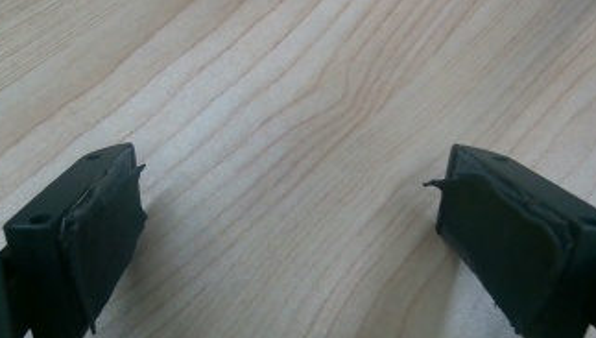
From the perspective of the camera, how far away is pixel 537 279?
68mm

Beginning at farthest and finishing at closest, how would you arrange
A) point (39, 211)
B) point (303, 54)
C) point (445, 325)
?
1. point (303, 54)
2. point (445, 325)
3. point (39, 211)

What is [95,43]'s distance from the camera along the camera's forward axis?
124 mm

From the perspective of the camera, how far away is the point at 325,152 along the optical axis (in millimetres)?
113

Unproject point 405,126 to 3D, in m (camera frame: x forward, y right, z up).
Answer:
(0.119, 0.031, 0.012)

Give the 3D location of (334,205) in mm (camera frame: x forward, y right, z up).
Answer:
(107, 9, -10)

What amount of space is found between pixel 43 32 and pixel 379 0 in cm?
11.3

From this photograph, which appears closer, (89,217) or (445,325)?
(89,217)

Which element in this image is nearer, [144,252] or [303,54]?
[144,252]

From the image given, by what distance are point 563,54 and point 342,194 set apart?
8.9cm

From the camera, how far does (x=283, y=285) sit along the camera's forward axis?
96 millimetres

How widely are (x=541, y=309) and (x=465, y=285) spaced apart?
0.03 metres

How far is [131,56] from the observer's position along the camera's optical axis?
0.404 feet

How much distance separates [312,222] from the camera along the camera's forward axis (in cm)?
10.4

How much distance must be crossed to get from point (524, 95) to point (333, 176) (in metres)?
0.07

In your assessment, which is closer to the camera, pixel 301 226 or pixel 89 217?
pixel 89 217

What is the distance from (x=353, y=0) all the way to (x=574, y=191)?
88 mm

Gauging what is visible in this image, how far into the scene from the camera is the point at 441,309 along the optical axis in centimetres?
9.8

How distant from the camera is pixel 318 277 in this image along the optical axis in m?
0.10

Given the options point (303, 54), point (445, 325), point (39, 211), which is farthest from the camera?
point (303, 54)

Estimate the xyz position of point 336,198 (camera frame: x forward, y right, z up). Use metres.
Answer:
(0.108, 0.010, -0.008)

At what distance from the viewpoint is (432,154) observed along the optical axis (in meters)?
0.12
